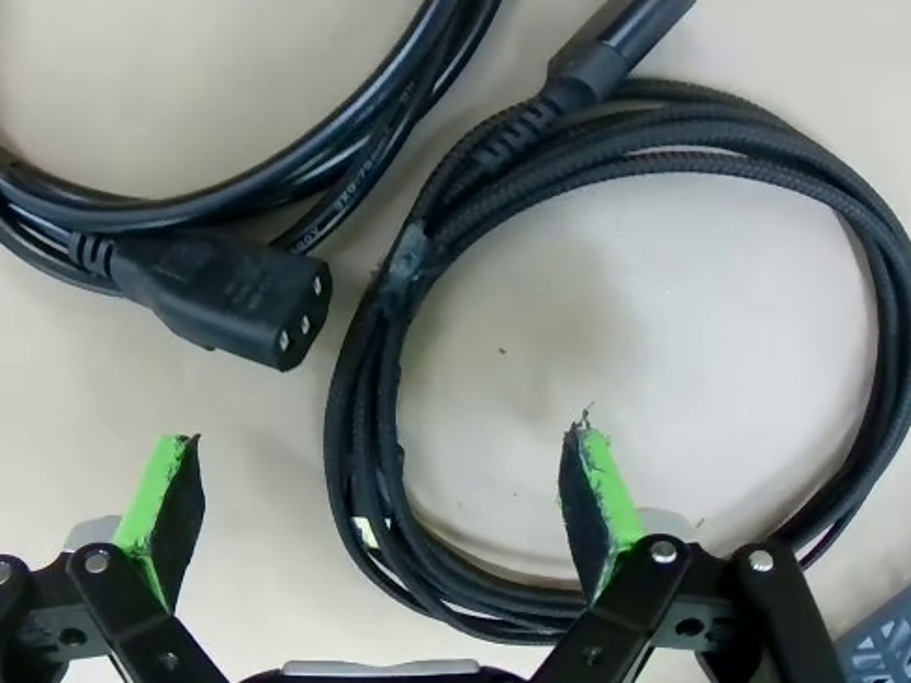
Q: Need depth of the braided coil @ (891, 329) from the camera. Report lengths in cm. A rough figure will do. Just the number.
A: 15
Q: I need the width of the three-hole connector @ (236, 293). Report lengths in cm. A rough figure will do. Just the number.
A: 2
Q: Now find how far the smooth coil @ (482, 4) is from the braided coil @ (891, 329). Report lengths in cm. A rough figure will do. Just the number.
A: 14
